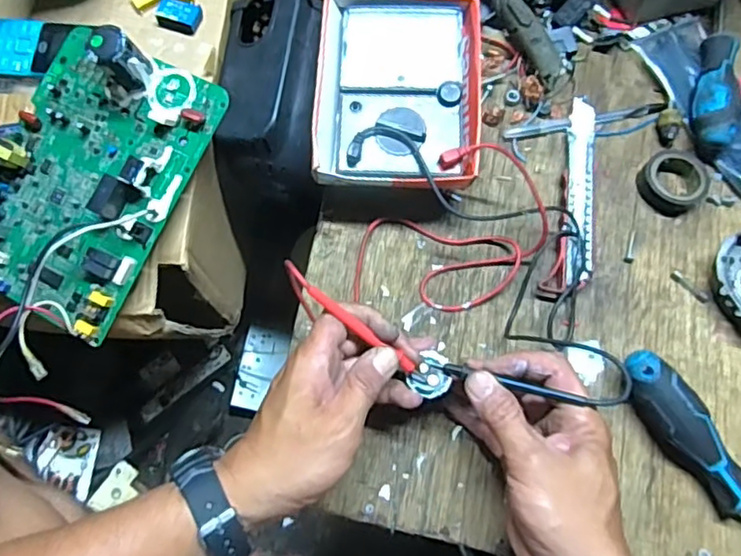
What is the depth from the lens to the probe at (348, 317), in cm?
40.3
